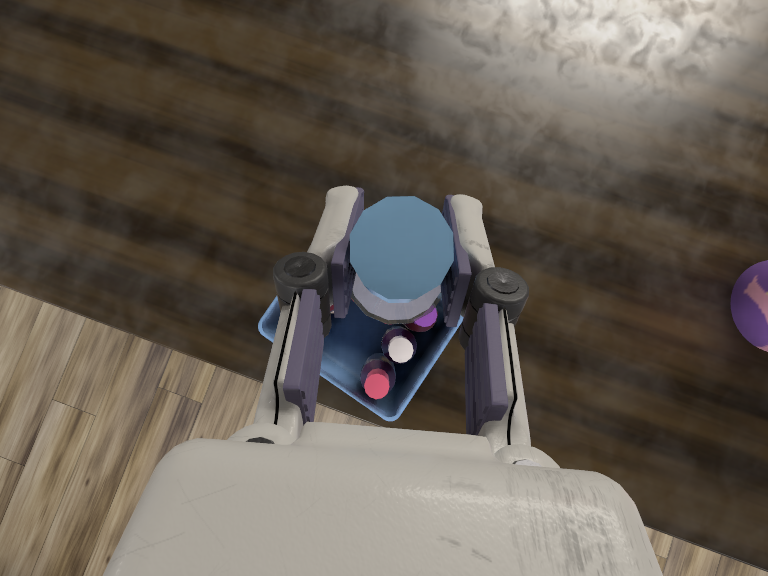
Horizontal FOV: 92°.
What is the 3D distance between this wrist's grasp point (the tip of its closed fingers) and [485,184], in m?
0.31

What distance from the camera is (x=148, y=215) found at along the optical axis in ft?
1.35

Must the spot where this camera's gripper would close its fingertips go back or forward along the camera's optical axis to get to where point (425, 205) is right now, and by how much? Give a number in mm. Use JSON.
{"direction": "back", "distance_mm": 26}

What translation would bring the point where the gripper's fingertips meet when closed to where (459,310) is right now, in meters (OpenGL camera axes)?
(0.017, -0.024, 0.019)

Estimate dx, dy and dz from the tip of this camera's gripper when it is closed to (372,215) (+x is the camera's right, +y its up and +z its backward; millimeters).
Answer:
(-9, 4, 26)

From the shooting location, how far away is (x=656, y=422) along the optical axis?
1.284ft

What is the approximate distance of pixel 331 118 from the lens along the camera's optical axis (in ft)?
1.37

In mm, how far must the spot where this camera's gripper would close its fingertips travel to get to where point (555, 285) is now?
321

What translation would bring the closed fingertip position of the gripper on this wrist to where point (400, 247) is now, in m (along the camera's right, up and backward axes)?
(-0.001, -0.005, 0.027)

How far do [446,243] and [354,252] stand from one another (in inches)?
1.05

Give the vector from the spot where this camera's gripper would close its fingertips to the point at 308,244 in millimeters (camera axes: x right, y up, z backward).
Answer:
(-88, 30, -272)

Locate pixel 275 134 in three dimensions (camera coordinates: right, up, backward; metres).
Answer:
(-0.121, 0.171, -0.416)

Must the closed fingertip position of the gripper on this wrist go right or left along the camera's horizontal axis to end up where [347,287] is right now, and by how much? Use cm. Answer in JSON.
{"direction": "left", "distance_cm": 1.8}

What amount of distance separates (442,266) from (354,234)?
0.03 meters

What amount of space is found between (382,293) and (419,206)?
2.8cm

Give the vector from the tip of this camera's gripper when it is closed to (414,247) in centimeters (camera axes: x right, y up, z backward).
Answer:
(0.3, -0.5, 2.7)

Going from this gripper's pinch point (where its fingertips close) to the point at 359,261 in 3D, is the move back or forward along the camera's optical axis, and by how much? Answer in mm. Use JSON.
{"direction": "back", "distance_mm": 27}

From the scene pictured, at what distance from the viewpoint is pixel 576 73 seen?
419mm

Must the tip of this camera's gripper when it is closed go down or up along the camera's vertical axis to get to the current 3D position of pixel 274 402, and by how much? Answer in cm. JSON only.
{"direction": "down", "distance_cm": 4.2}

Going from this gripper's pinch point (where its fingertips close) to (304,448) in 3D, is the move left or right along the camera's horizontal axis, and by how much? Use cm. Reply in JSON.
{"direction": "left", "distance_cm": 1.8}
